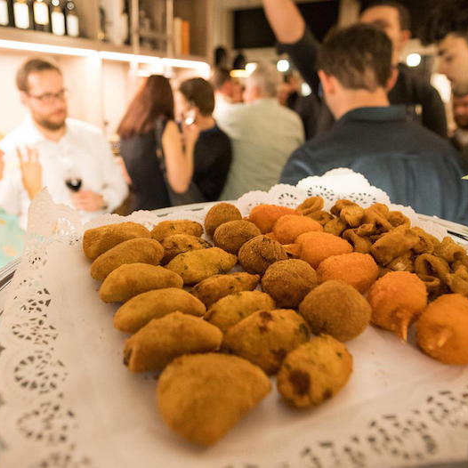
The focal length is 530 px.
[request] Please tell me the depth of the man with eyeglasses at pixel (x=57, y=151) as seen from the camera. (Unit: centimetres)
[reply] 220.7 cm
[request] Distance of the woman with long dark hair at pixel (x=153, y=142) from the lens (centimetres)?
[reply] 227.3 cm
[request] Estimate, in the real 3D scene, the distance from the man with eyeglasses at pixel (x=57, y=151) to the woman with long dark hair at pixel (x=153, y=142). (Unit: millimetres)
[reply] 399 mm
